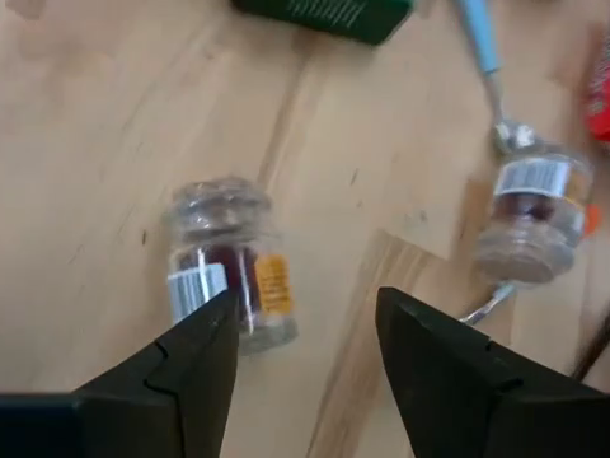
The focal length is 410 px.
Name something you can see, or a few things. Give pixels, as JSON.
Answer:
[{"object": "small glass jar", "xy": [228, 260]}]

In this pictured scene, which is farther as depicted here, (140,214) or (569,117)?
(569,117)

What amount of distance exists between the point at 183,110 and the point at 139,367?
0.435ft

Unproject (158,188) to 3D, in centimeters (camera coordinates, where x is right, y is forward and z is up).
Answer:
(-5.9, 16.0, 1.6)

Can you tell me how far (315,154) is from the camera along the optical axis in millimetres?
191

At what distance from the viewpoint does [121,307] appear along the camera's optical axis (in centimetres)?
14.6

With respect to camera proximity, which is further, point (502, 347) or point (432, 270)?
point (432, 270)

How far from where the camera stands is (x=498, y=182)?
8.09 inches

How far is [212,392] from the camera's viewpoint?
7.5cm

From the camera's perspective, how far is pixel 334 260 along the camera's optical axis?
0.183 metres

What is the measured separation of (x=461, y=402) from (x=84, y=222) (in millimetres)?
137

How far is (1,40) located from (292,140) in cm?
12.2

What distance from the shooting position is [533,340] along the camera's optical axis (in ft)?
0.707

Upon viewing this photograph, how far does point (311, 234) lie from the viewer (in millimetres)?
182

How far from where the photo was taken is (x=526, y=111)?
0.820ft

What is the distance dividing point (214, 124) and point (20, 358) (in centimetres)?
11.4

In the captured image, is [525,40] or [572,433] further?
[525,40]

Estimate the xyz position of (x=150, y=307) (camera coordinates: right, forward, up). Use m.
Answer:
(-0.058, 0.150, -0.029)
